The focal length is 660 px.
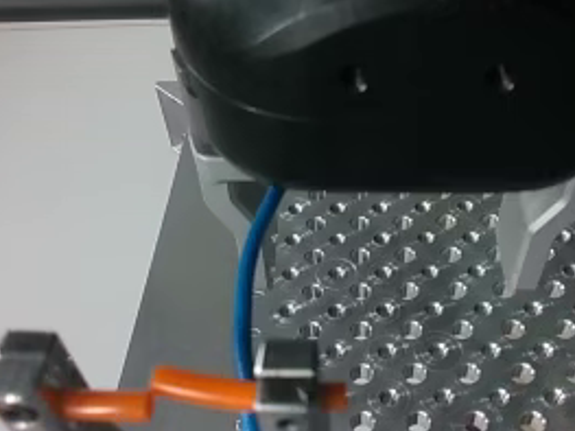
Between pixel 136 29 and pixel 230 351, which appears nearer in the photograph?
pixel 230 351

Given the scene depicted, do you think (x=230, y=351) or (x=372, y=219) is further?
(x=372, y=219)

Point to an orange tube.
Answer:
[200, 388]

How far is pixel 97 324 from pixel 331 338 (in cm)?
9.9

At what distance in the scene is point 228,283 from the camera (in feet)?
0.941

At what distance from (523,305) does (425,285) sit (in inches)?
1.60

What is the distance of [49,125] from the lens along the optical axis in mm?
398

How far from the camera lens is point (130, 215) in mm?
334

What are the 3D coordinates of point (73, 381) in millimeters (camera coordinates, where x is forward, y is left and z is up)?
(71, 22, -17)

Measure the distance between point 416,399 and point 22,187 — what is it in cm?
23.3

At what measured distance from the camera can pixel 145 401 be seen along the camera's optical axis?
2.65 inches

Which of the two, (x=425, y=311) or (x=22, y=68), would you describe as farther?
(x=22, y=68)

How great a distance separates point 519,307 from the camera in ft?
0.860

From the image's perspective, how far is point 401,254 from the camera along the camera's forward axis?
29.0 centimetres

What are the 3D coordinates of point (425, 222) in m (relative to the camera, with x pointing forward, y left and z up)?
(0.301, -0.063, -0.003)

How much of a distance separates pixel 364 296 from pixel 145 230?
115 millimetres

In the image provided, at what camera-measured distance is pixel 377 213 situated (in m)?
0.309

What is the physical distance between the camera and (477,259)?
28.2cm

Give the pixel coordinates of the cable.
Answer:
[250,276]
